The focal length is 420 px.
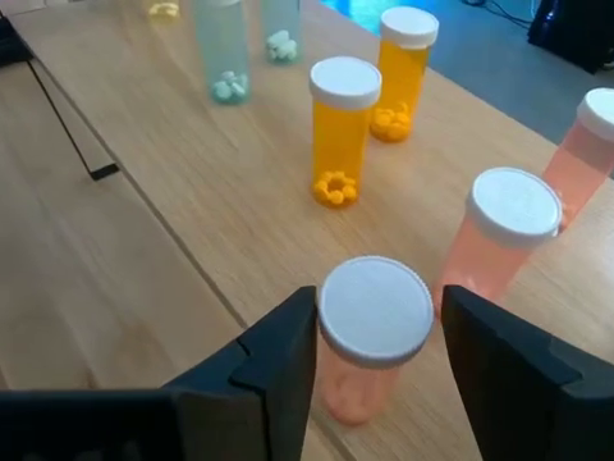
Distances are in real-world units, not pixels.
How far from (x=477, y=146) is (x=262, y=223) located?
5.09 inches

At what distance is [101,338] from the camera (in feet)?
1.010

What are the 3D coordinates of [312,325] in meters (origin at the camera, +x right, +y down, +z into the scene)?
(0.002, 0.021, 0.091)

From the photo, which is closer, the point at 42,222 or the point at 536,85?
the point at 42,222

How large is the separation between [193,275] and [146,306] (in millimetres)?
41

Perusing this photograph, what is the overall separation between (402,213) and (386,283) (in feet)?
0.309

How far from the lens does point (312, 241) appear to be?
0.595ft

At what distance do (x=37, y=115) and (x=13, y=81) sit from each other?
79 mm

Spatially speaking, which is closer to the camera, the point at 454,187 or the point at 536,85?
the point at 454,187

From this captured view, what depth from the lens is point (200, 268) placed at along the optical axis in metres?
0.175

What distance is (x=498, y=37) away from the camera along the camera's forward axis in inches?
93.16

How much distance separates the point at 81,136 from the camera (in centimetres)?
44.3

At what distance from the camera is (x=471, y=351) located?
0.084 meters

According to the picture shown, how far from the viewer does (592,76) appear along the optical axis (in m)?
2.141

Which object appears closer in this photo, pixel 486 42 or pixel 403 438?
pixel 403 438

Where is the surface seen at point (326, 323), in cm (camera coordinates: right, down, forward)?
(0.5, 2.2, 9.8)

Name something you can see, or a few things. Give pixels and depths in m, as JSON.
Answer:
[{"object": "pink bottle", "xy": [370, 336], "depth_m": 0.097}]

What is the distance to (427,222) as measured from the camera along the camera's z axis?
19.0 centimetres
